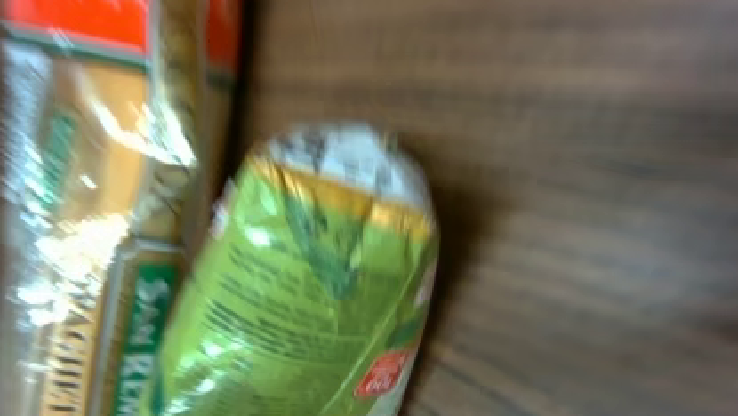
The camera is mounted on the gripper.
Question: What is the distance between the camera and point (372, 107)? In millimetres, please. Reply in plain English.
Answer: Point (372, 107) has a depth from the camera of 168 mm.

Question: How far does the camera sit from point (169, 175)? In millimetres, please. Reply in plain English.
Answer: Seen from the camera, point (169, 175) lies at a depth of 164 mm.

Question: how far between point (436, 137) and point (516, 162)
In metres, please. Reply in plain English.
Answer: The direct distance between point (436, 137) and point (516, 162) works out to 0.022 m.

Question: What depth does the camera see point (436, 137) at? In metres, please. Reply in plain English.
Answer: Point (436, 137) lies at roughly 0.158 m from the camera.

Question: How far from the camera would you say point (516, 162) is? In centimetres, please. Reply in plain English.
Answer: The distance between the lens and point (516, 162) is 14.8 cm.

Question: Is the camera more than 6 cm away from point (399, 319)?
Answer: yes

